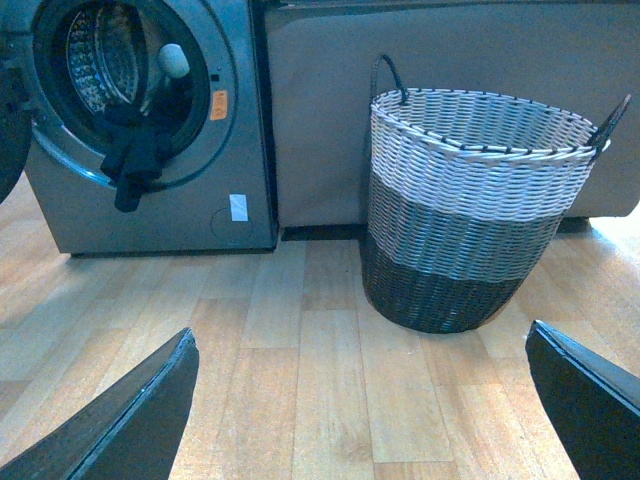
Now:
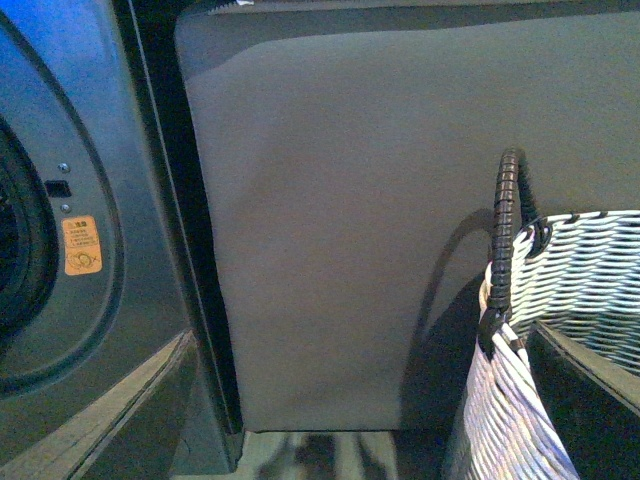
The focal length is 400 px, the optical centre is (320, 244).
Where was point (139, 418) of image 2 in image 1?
on the gripper
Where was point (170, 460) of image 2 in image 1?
on the gripper
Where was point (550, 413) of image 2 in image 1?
on the gripper
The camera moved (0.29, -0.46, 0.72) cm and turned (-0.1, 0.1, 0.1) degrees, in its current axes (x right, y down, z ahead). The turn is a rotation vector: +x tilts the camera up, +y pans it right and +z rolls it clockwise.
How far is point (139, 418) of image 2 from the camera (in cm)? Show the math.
Match in image 1: it moves with the camera, so can't triangulate
Depth ≈ 7.0 cm
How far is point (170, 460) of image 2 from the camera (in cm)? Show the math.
Match in image 1: it moves with the camera, so can't triangulate
Depth ≈ 8.4 cm
